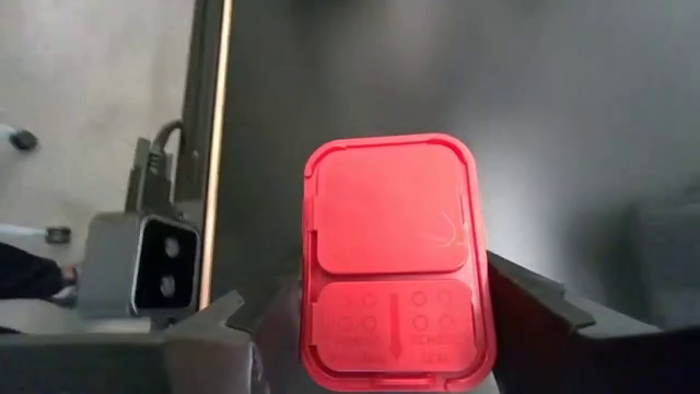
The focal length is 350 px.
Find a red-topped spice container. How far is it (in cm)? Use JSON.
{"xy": [394, 263], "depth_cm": 8.5}
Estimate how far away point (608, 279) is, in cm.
17.8
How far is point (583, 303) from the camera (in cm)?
6.8
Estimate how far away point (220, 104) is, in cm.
22.4
